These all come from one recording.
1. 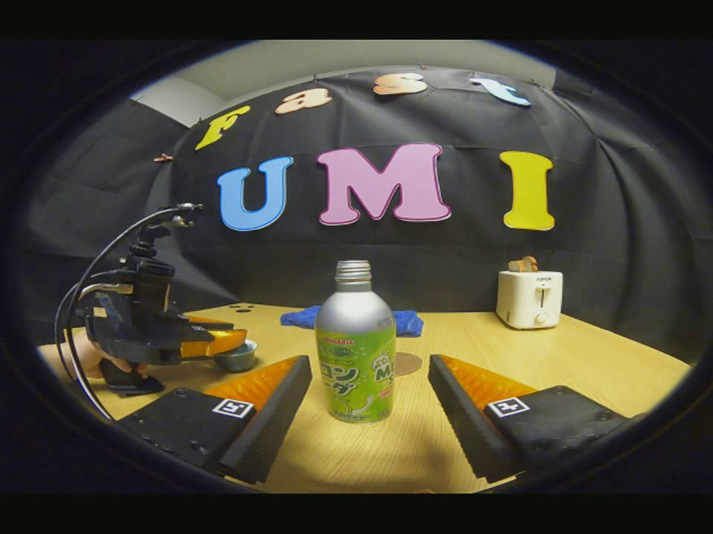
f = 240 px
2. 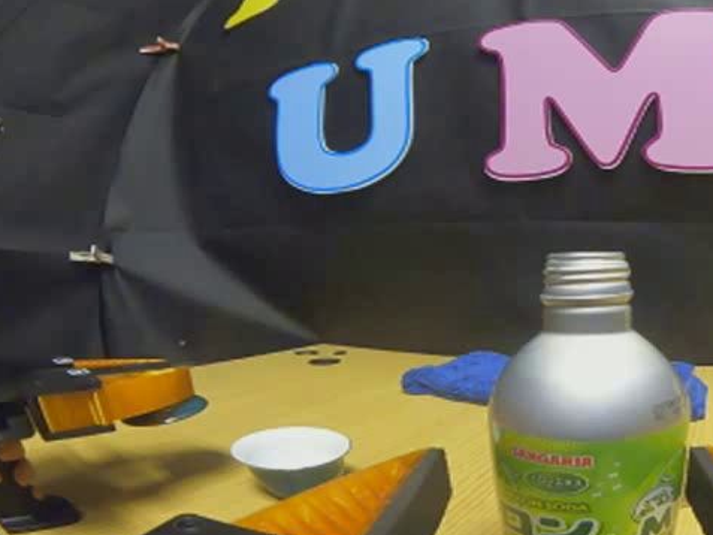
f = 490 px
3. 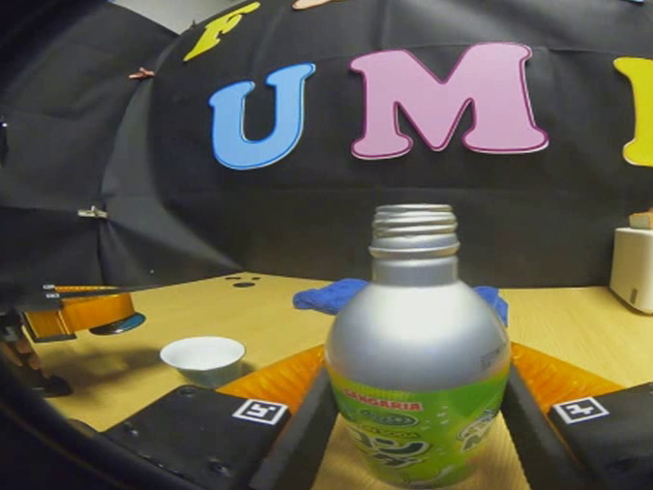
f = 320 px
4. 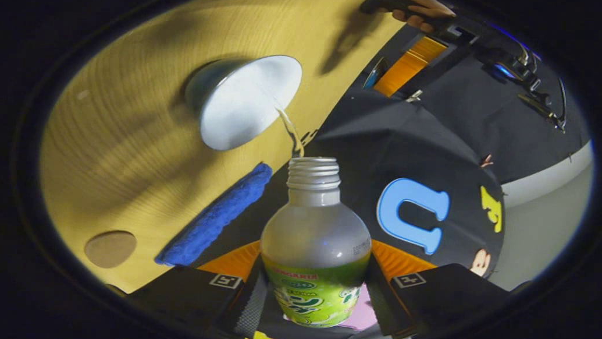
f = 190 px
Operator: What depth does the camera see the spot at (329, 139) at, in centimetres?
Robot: 63.1 cm from the camera.
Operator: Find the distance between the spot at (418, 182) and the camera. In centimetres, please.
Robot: About 51.7 cm.
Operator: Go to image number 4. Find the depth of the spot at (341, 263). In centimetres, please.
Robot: I'd estimate 7.6 cm.
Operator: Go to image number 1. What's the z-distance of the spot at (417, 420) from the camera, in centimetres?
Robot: Estimated at 18.7 cm.
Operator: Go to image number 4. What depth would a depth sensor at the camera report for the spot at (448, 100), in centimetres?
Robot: The camera is 51.0 cm from the spot at (448, 100).
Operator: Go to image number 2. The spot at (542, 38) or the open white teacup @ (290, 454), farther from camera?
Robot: The spot at (542, 38) is deeper.
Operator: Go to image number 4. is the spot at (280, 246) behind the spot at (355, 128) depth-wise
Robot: no
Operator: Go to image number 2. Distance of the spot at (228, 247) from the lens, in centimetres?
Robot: It's roughly 95.5 cm from the lens.
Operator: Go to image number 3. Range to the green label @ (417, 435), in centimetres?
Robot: 8.4 cm from the camera.
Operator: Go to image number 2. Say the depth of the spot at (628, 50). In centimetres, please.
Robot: About 48.4 cm.
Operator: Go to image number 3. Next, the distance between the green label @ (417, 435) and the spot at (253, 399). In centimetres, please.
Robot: roughly 5.6 cm
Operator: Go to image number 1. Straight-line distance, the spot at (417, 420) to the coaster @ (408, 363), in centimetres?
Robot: 15.3 cm or so.
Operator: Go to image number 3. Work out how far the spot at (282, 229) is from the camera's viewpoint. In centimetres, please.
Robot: Around 71.4 cm.
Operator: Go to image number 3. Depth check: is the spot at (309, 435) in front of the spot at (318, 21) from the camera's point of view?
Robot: yes
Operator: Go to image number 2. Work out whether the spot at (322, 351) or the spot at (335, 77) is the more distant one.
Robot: The spot at (322, 351) is further.
